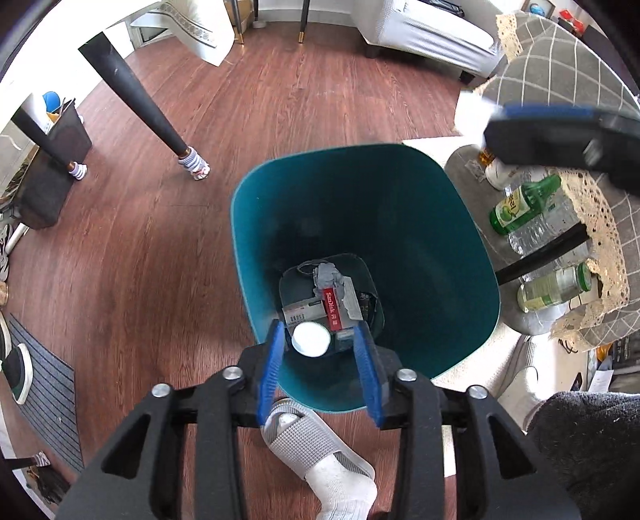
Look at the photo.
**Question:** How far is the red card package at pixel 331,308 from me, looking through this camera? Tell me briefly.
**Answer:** Somewhere near 15.9 inches.

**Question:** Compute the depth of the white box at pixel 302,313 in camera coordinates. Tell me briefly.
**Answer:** Roughly 17.0 inches.

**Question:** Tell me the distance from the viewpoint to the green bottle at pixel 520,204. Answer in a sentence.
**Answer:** Its depth is about 12.3 inches.

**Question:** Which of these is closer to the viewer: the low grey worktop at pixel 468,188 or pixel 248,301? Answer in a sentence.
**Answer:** The nearer one is pixel 248,301.

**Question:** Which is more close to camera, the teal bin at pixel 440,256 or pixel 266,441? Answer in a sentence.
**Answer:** The teal bin at pixel 440,256 is in front.

